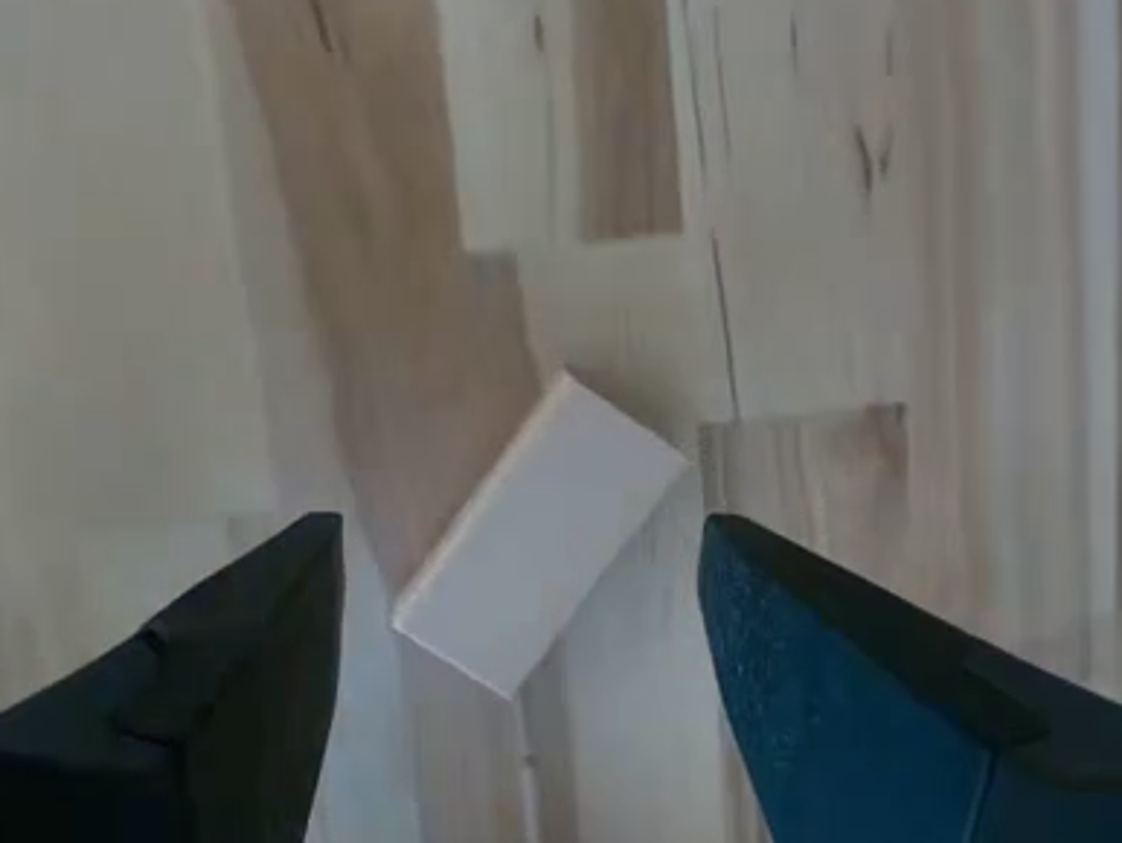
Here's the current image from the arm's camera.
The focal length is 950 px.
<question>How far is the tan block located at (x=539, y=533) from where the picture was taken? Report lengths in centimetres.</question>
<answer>18.5 cm.</answer>
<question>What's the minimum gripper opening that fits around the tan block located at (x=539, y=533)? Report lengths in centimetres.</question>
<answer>3.0 cm.</answer>
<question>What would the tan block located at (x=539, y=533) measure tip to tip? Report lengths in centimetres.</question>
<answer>6.1 cm.</answer>
